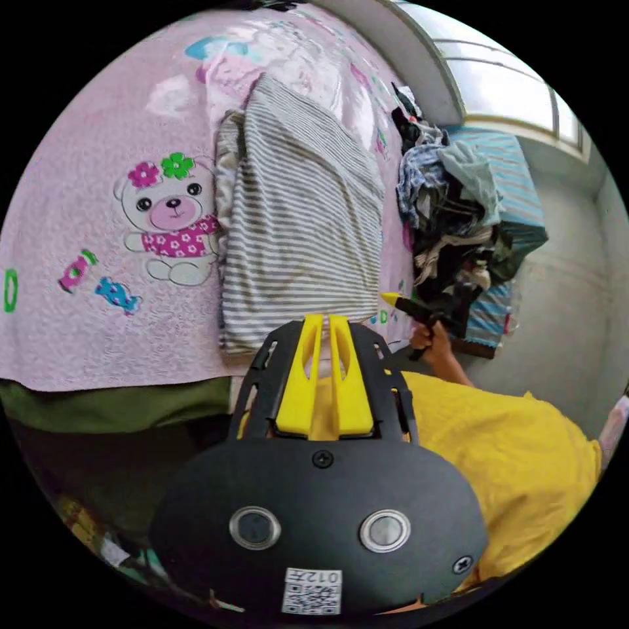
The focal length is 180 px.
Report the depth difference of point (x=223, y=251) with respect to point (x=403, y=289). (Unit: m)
About -0.512m.

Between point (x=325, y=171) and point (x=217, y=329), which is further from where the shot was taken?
My answer is point (x=325, y=171).

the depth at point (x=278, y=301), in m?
Around 0.233m.

